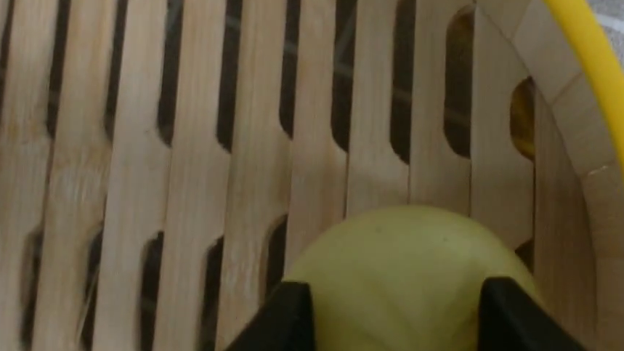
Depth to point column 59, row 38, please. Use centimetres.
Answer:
Approximately 18.1 cm.
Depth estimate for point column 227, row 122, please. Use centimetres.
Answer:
Approximately 17.1 cm.
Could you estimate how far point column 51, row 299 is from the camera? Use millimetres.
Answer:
Approximately 168 mm.
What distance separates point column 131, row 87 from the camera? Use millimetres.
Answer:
Approximately 175 mm.
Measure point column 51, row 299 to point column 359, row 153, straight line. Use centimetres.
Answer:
Approximately 8.3 cm.
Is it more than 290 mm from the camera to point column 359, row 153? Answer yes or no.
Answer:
No.
